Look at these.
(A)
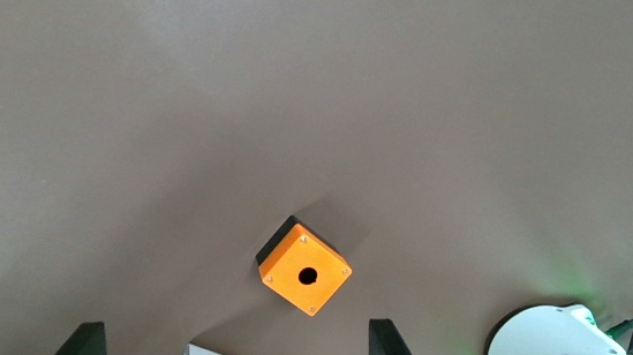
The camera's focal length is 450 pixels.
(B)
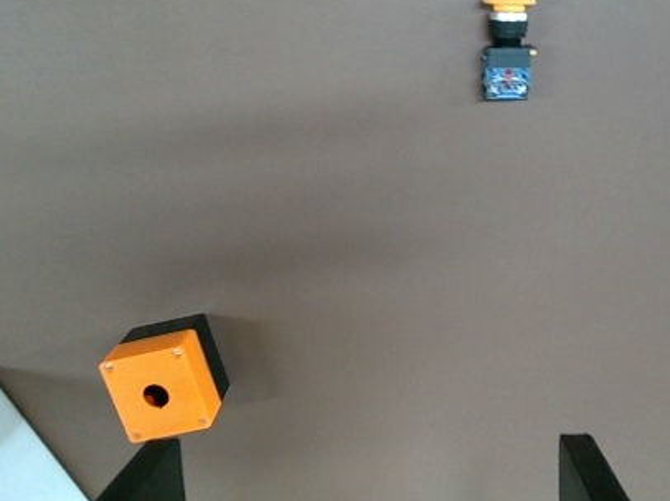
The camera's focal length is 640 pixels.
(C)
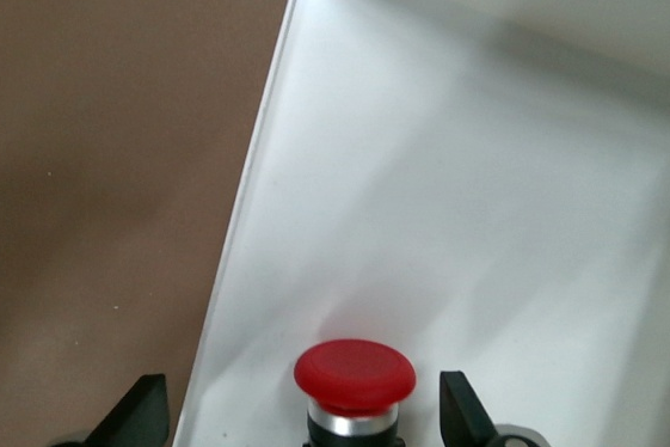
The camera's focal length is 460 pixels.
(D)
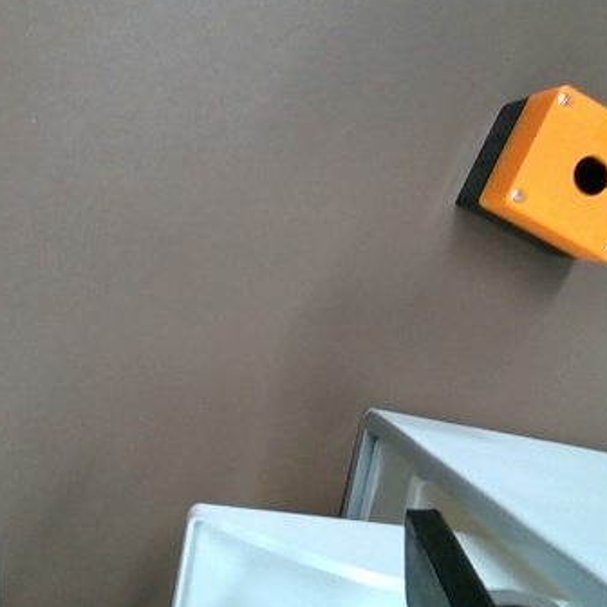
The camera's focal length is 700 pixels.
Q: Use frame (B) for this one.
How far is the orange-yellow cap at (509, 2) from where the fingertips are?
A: About 37.8 centimetres.
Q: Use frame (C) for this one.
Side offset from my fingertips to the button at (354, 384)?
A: 1.7 centimetres right.
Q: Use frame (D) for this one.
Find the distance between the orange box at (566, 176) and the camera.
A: About 37.7 centimetres.
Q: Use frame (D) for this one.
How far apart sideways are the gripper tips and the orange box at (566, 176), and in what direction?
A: 18.7 centimetres right.
